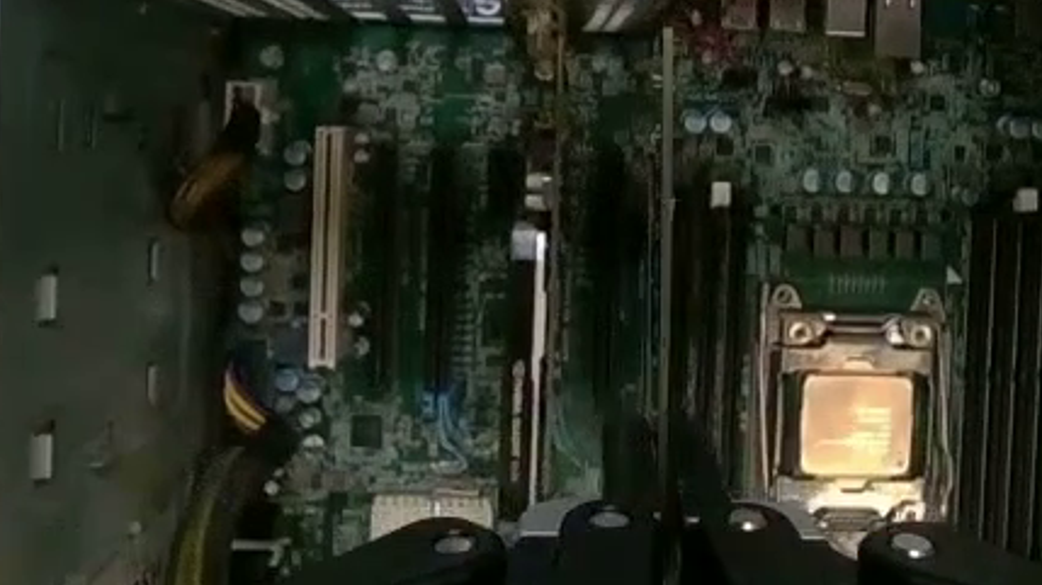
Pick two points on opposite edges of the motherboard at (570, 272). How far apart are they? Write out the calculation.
Physical span: about 27.5 cm
Edges: (232, 287), (967, 255)
Apparent span = sqrt((967 - 232)^2 + (287 - 255)^2) = 736 px
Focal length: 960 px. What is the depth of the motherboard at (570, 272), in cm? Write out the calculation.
Depth = focal length * physical span / apparent span = 960 * 27.5 / 736 = 35.9 cm
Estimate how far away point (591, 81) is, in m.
0.36
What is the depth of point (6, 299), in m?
0.21
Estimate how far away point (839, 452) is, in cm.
35.8
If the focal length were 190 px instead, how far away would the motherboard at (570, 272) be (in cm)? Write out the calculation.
Depth = focal length * physical span / apparent span = 190 * 27.5 / 736 = 7.1 cm
